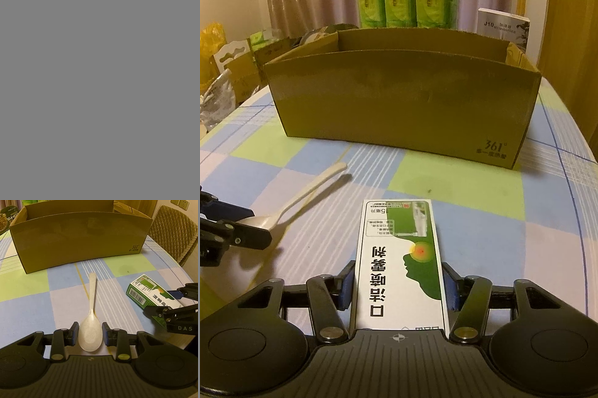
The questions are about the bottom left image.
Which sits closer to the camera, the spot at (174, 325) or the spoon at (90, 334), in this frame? The spot at (174, 325) is nearer the lens.
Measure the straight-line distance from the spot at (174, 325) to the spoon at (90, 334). I get 11.5 cm.
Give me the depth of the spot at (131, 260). The depth is 30.3 cm.
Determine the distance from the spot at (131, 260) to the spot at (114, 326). It's about 20.6 cm.
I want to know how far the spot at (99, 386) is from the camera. The camera is 4.0 cm from the spot at (99, 386).
